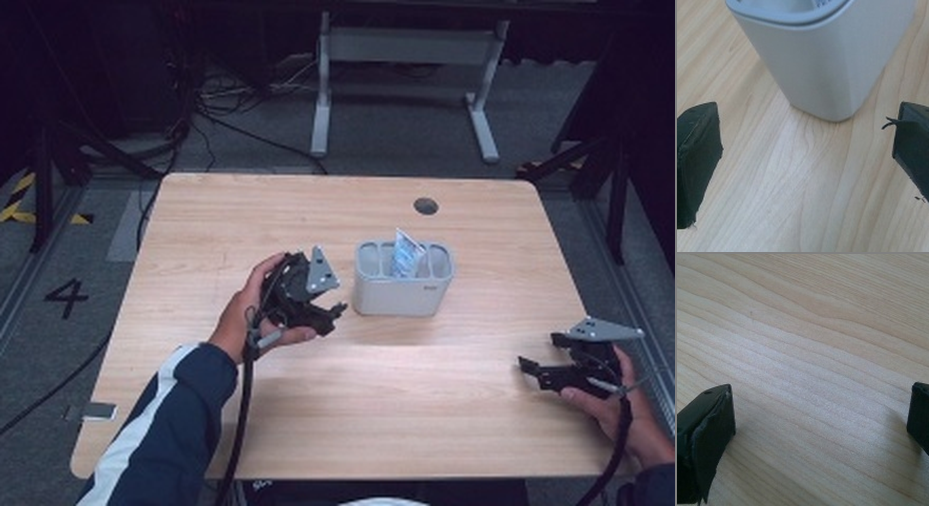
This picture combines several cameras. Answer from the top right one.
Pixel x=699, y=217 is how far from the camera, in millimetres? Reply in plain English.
Measured from the camera, pixel x=699, y=217 is 214 millimetres away.
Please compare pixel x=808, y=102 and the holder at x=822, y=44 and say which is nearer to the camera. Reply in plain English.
In the comparison between pixel x=808, y=102 and the holder at x=822, y=44, the closer to the camera is the holder at x=822, y=44.
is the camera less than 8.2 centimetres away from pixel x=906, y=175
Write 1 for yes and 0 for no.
0
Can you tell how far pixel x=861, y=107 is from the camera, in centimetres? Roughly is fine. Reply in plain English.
In this image, the depth of pixel x=861, y=107 is roughly 22 centimetres.
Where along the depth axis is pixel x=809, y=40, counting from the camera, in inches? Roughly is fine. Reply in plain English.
The z-distance from the camera to pixel x=809, y=40 is 5 inches.
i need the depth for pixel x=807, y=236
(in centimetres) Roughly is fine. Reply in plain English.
Pixel x=807, y=236 has a depth from the camera of 19 centimetres.
